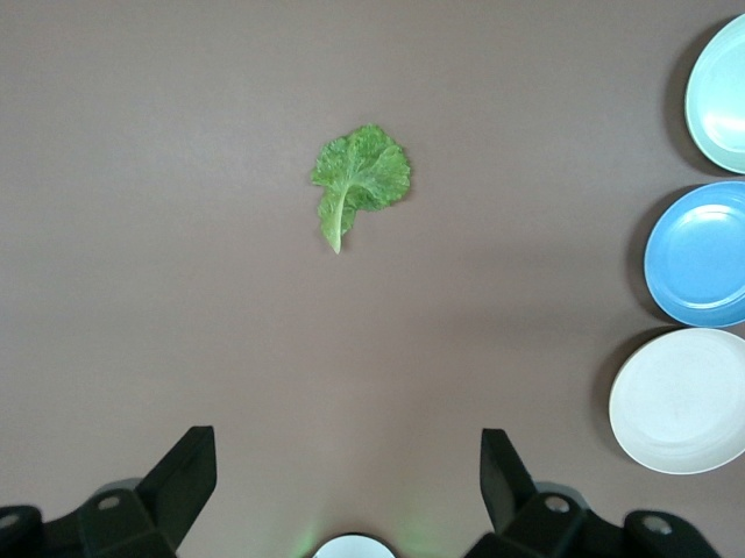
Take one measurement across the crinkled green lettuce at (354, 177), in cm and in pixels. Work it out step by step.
Physical size: about 13.8 cm
Edge pixels: (318, 210), (395, 143)
Size in the image = sqrt((395 - 318)^2 + (210 - 143)^2) = 102 px
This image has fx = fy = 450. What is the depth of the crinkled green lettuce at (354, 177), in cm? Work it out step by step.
Distance = focal length * physical size / size in the image = 450 * 13.8 / 102 = 60.9 cm
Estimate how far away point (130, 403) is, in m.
0.699
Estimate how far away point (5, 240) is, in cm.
65.3
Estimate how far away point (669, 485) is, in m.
0.696
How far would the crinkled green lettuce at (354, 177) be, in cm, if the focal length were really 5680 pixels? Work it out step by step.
Distance = focal length * physical size / size in the image = 5680 * 13.8 / 102 = 768.5 cm
